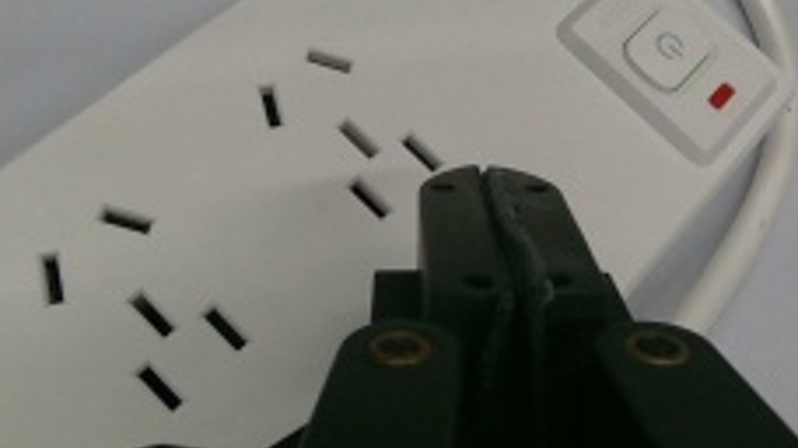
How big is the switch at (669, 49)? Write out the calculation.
True size ≈ 1.3 cm
Edge pixels: (644, 24), (691, 71)
Apparent size = √((691 − 644)² + (71 − 24)²) = 66 px
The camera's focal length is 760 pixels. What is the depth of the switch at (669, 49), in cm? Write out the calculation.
Distance = focal length × true size ÷ apparent size = 760 × 1.3 ÷ 66 = 15.0 cm
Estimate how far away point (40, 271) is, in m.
0.114
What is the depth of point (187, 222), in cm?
12.0
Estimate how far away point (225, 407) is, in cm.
11.2
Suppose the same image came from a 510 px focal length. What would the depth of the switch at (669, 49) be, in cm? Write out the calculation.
Distance = focal length × true size ÷ apparent size = 510 × 1.3 ÷ 66 = 10.0 cm
